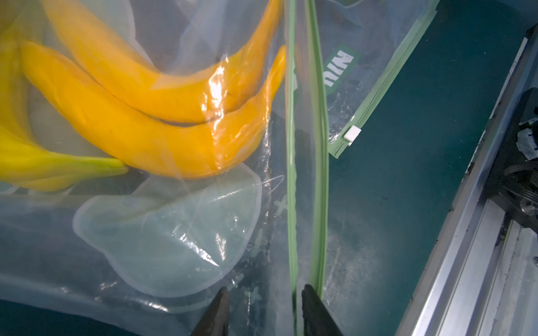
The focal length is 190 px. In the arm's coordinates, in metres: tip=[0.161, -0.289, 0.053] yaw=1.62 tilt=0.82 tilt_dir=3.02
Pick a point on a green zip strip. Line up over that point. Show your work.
Green zip strip: pixel (413, 36)
Spot straight below the gripper: (256, 269)
Gap right in the picture ≈ 0.200 m
Gap up in the picture ≈ 0.251 m
Picture right, in the arm's axes = (cos(yaw), sin(yaw)) = (cos(1.62), sin(1.62)) = (-0.049, 0.999)
Picture up, in the arm's axes = (-sin(yaw), cos(yaw)) = (-0.999, -0.049)
Move = gap right × picture right + gap up × picture up = 0.200 × (-0.049, 0.999) + 0.251 × (-0.999, -0.049) = (-0.261, 0.188) m
New position = tip + move = (0.161, -0.289) + (-0.261, 0.188) = (-0.100, -0.101) m
Distance to move = √((-0.261)² + 0.188²) = 0.322 m
Lined up before moving (within 0.02 m)? 0.322 ≥ 0.02, so no
